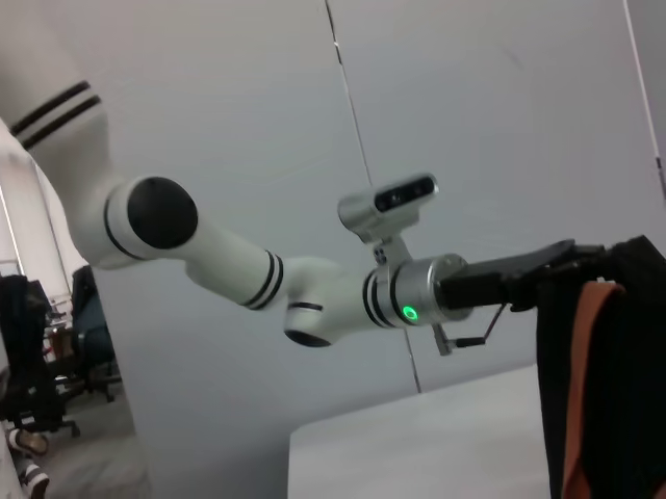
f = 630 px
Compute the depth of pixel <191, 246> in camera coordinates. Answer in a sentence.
That's 505 mm.
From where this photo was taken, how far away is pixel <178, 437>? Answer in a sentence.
I'd estimate 855 mm.
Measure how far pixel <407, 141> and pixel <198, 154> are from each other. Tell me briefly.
approx 277 mm
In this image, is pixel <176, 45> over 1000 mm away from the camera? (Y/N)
N
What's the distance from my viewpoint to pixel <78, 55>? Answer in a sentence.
Pixel <78, 55> sits about 807 mm away.
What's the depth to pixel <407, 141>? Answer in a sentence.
I'd estimate 845 mm.
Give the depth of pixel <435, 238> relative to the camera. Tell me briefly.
Around 858 mm.
